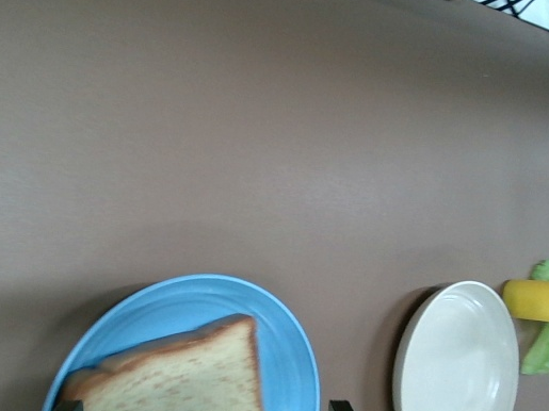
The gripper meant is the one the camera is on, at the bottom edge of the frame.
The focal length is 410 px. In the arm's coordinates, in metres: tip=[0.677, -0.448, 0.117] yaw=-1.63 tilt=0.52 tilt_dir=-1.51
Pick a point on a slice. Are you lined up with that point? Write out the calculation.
Slice: at (174, 410)
Going straight down, the gripper lands at: (128, 346)
Gap right in the picture: about 0.025 m
Gap up in the picture: about -0.043 m
Picture right, in the arm's axes = (cos(yaw), sin(yaw)) = (cos(-1.63), sin(-1.63)) = (-0.059, -0.998)
Picture up, in the arm's axes = (-sin(yaw), cos(yaw)) = (0.998, -0.059)
Move = gap right * picture right + gap up * picture up = 0.025 * (-0.059, -0.998) + (-0.043) * (0.998, -0.059) = (-0.044, -0.022) m
Target = tip + move = (0.677, -0.448) + (-0.044, -0.022) = (0.633, -0.470) m
Distance to move = sqrt((-0.044)^2 + (-0.022)^2) = 0.049 m
Lined up (within 0.02 m)? 0.049 >= 0.02, so no
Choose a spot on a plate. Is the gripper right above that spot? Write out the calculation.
Plate: at (456, 365)
Going straight down, the gripper lands at: (128, 346)
Gap right in the picture: about 0.366 m
Gap up in the picture: about -0.076 m
Picture right, in the arm's axes = (cos(yaw), sin(yaw)) = (cos(-1.63), sin(-1.63)) = (-0.059, -0.998)
Picture up, in the arm's axes = (-sin(yaw), cos(yaw)) = (0.998, -0.059)
Move = gap right * picture right + gap up * picture up = 0.366 * (-0.059, -0.998) + (-0.076) * (0.998, -0.059) = (-0.097, -0.361) m
Target = tip + move = (0.677, -0.448) + (-0.097, -0.361) = (0.580, -0.809) m
Distance to move = sqrt((-0.097)^2 + (-0.361)^2) = 0.374 m
Lined up (within 0.02 m)? 0.374 >= 0.02, so no
